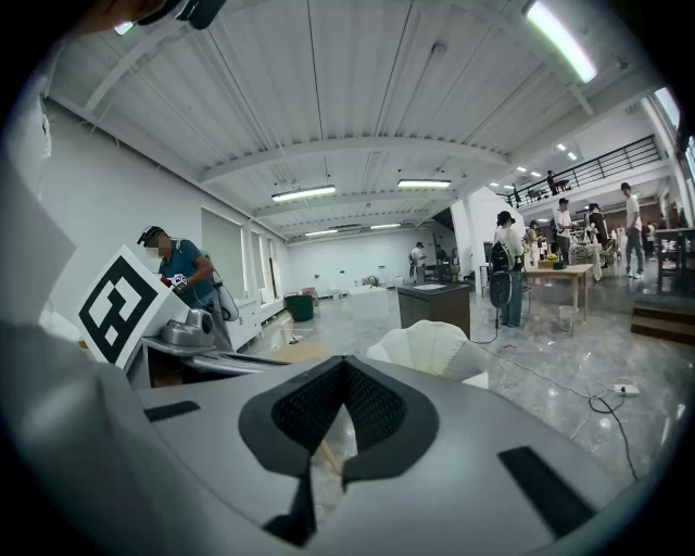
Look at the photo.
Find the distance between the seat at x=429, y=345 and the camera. ~1.12 metres.
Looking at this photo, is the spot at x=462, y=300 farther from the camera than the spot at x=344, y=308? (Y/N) N.
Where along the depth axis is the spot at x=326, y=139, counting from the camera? ~1.91 metres.
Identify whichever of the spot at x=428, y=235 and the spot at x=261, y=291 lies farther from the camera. The spot at x=428, y=235.
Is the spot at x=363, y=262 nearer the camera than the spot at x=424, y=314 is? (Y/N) N.
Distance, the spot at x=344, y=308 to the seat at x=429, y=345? ~3.53 metres.
